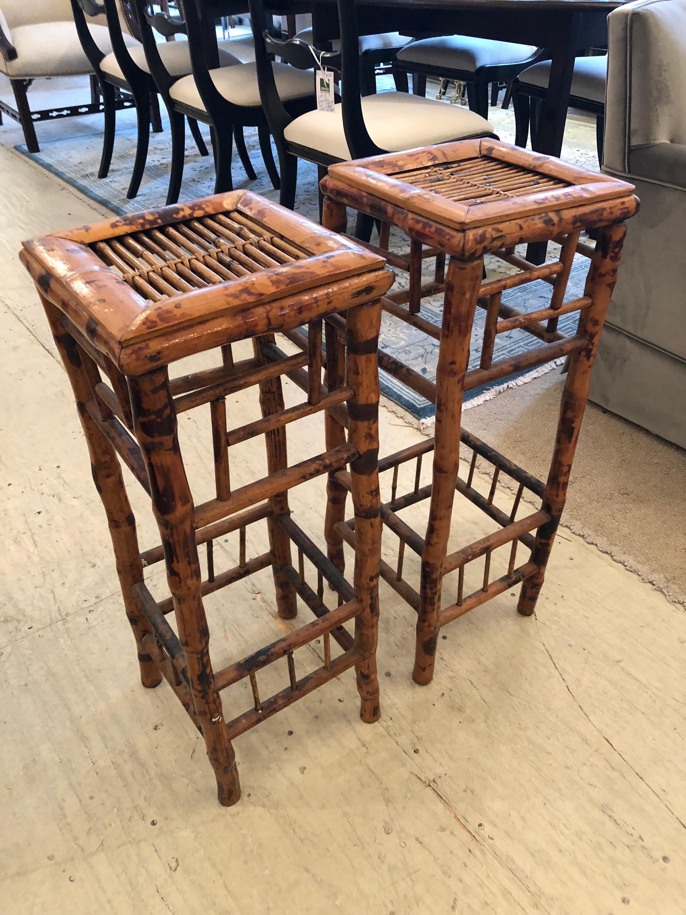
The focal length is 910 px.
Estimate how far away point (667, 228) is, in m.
1.791
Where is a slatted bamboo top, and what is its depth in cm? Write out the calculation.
Location: (198, 275)
Opposite edges: (39, 286), (382, 264)
Size in the image = √((382 − 39)² + (286 − 264)²) = 344 px
Physical size ≈ 38.7 cm
Distance = focal length × physical size / size in the image = 910 × 38.7 / 344 = 102.4 cm
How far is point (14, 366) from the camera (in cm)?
232.9
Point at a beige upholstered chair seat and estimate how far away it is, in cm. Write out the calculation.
Location: (388, 124)
Opposite edges: (283, 133), (483, 118)
Size in the image = √((483 − 283)² + (133 − 118)²) = 201 px
Physical size ≈ 53.6 cm
Distance = focal length × physical size / size in the image = 910 × 53.6 / 201 = 242.7 cm
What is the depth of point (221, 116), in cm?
291.3
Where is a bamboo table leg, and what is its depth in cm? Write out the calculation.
Location: (184, 566)
Opposite edges: (147, 376), (228, 804)
Size in the image = √((228 − 147)² + (804 − 376)²) = 436 px
Physical size ≈ 50.0 cm
Distance = focal length × physical size / size in the image = 910 × 50.0 / 436 = 104.4 cm
